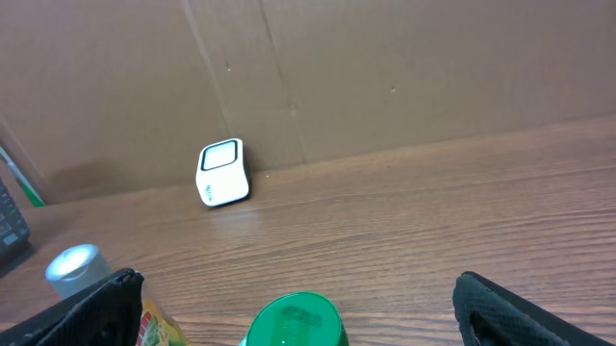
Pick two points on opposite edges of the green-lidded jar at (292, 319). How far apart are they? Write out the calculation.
Actual size ≈ 6.2 cm
Opposite edges: (254, 319), (341, 319)
Size in pixels = 341 − 254 = 87 px
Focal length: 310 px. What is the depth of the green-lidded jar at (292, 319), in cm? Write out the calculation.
Depth = focal length × actual size / size in pixels = 310 × 6.2 / 87 = 22.1 cm
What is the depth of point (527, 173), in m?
0.427
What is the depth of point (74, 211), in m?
0.769
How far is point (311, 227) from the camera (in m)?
0.448
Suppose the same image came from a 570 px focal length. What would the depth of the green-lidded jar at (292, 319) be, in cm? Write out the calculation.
Depth = focal length × actual size / size in pixels = 570 × 6.2 / 87 = 40.6 cm
